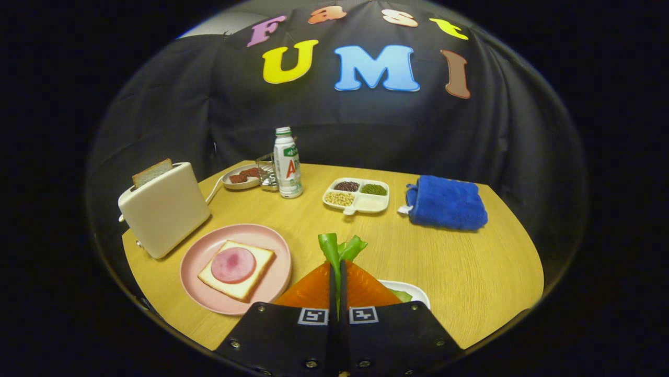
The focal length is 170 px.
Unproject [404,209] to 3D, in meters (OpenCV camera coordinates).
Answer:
(0.154, 0.037, 0.377)

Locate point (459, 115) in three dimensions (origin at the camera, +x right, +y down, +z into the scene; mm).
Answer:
(497, -378, 499)

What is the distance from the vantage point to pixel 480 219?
11.00 inches

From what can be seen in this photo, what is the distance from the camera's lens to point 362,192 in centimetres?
44.6

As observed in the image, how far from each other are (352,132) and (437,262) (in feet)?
2.06

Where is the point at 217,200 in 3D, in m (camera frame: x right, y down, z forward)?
(-0.398, 0.020, 0.463)

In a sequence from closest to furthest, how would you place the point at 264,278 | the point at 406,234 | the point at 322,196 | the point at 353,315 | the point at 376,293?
the point at 353,315
the point at 376,293
the point at 264,278
the point at 406,234
the point at 322,196

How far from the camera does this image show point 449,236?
29.8cm

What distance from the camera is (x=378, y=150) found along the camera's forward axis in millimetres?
683

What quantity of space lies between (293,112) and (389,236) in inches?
28.91

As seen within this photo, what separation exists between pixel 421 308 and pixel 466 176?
785 millimetres

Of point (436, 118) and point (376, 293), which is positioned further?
point (436, 118)

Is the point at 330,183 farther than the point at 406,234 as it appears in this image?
Yes

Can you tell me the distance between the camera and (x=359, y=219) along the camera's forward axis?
377mm

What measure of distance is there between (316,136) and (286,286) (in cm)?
69.6

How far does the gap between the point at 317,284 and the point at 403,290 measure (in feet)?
0.56

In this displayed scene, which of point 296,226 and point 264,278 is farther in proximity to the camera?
point 296,226

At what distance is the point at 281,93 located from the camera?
668 millimetres

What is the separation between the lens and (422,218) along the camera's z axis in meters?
0.33

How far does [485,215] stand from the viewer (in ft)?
0.91

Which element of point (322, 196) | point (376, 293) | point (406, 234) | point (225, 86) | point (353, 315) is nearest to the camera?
point (353, 315)

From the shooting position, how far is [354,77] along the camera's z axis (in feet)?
1.82

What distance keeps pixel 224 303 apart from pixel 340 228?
0.28 m
